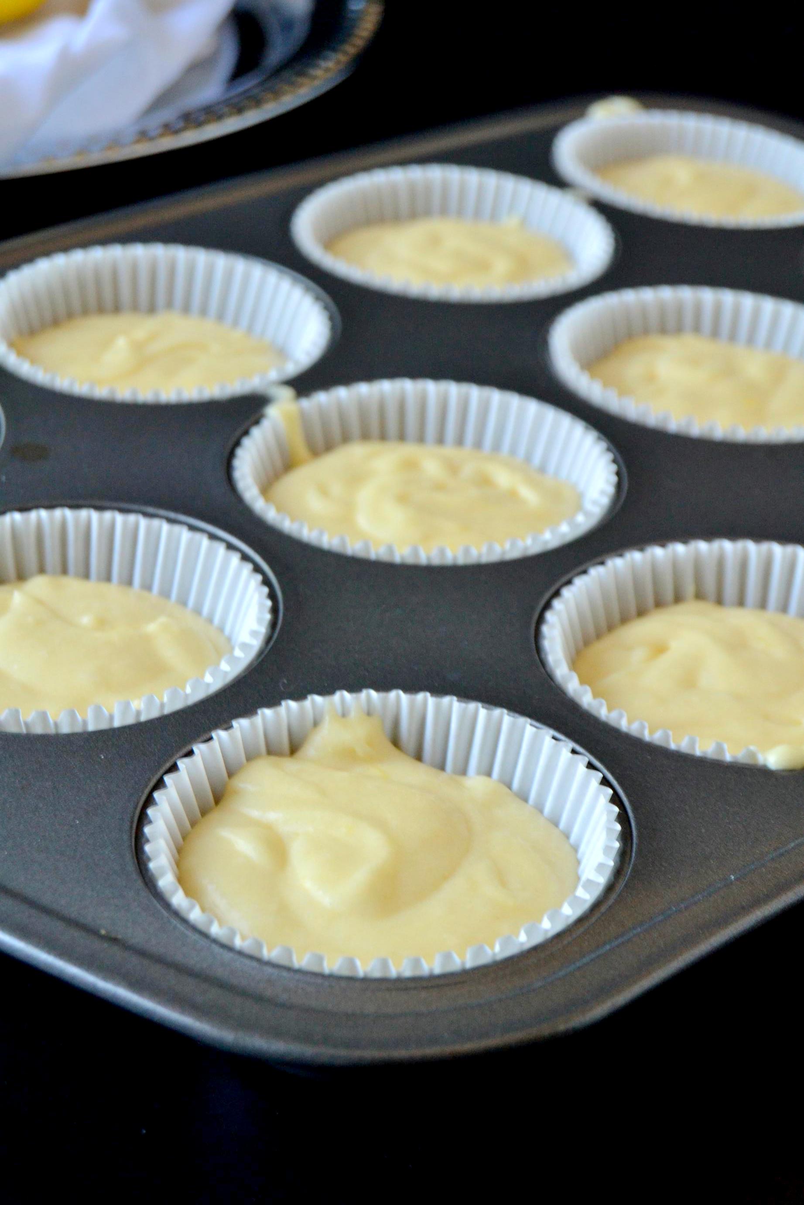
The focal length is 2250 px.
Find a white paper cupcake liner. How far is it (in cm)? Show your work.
Location: (422, 741)
Opposite edges: (147, 814), (610, 803)
Span in pixels = √((610 − 147)² + (814 − 803)²) = 463 px
Actual span ≈ 6.9 cm
Depth = focal length × actual span / span in pixels = 2250 × 6.9 / 463 = 33.5 cm
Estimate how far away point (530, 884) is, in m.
0.324
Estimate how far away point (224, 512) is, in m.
0.387
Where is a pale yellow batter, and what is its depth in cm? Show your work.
Location: (370, 852)
Opposite edges: (186, 838), (576, 866)
Span in pixels = √((576 − 186)² + (866 − 838)²) = 391 px
Actual span ≈ 5.7 cm
Depth = focal length × actual span / span in pixels = 2250 × 5.7 / 391 = 32.8 cm
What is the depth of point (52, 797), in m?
0.321
